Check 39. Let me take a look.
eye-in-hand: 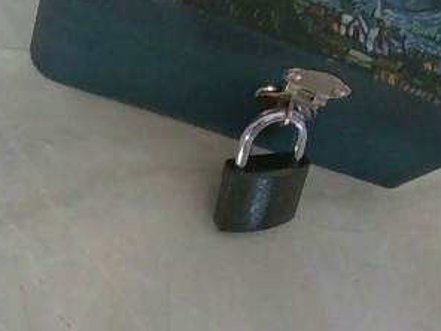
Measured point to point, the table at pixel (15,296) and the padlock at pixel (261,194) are 0.088 metres apart.
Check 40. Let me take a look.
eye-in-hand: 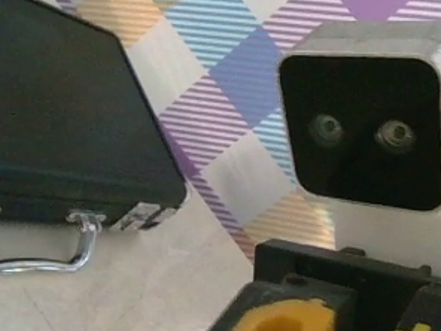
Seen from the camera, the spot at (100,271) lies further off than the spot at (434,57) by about 0.359 metres.
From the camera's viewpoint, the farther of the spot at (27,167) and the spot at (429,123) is the spot at (27,167).
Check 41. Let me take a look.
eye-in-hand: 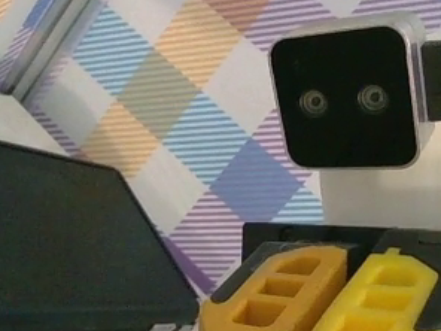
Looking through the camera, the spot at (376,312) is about 0.121 metres away.
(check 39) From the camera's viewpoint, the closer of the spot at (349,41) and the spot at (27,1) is the spot at (349,41).
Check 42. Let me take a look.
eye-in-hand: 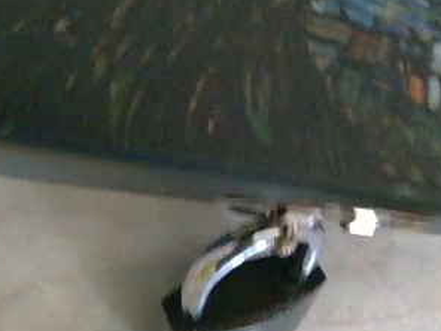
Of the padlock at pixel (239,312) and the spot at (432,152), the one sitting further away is the padlock at pixel (239,312).
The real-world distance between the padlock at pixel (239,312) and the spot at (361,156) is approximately 0.052 metres.
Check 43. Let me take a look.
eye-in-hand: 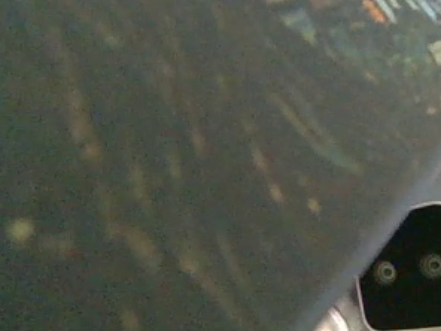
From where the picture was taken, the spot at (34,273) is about 0.043 metres away.
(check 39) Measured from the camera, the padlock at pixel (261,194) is 0.208 metres away.
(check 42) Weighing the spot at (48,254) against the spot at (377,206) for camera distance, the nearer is the spot at (377,206).
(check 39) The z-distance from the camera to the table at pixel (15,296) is 0.191 metres.
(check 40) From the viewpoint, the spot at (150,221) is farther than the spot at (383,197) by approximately 0.382 metres.
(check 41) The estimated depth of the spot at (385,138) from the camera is 0.165 metres.
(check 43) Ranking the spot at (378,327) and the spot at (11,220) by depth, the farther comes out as the spot at (378,327).
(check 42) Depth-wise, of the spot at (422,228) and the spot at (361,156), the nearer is the spot at (361,156).
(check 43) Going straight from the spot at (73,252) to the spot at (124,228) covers 0.004 metres.
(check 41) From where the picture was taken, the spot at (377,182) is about 0.182 metres away.
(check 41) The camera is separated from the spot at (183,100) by 0.764 metres.
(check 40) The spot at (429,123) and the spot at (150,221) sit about 0.416 metres from each other.
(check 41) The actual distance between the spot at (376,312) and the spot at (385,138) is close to 0.061 metres.
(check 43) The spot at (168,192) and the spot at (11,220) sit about 0.012 metres from each other.
